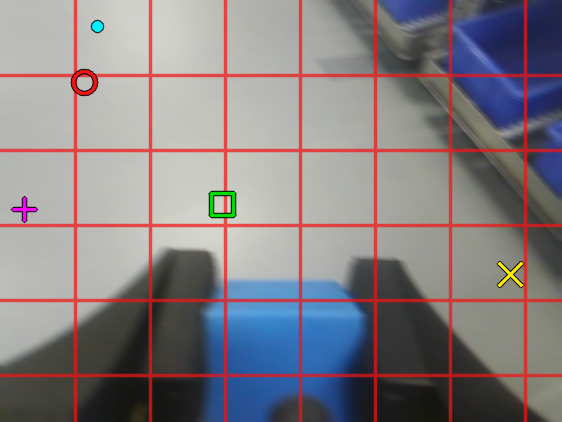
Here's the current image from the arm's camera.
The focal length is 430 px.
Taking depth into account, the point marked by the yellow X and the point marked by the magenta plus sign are five feet apart.
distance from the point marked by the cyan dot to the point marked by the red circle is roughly one foot
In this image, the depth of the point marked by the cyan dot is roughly five feet.
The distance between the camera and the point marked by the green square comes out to four feet.
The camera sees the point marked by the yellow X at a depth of four feet.
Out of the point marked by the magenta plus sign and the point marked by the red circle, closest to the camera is the point marked by the magenta plus sign.
